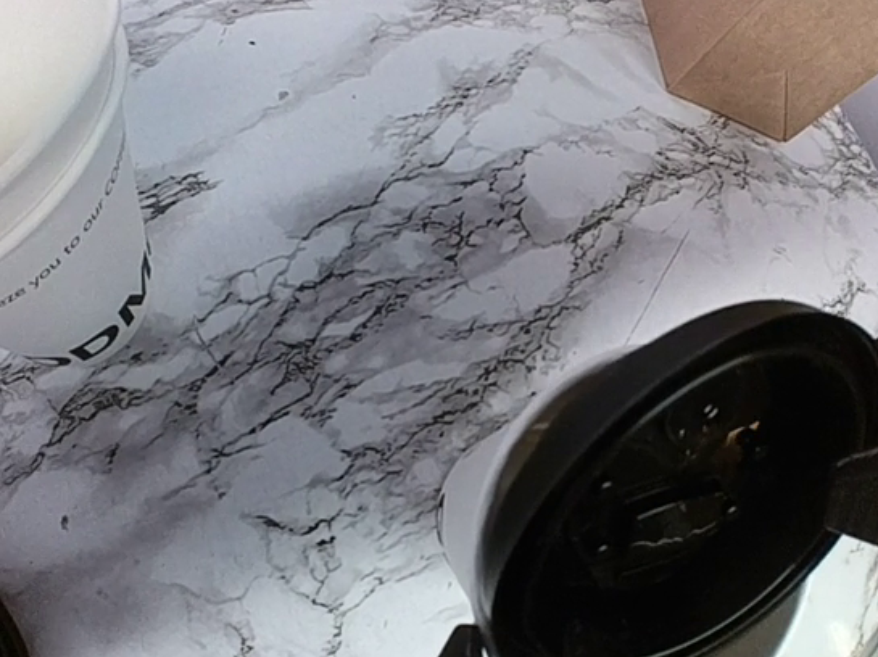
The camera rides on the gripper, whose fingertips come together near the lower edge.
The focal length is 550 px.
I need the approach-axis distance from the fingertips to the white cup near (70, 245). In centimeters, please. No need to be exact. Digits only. 3
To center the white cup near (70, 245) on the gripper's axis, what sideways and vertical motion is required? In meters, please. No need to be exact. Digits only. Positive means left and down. +0.10, -0.07
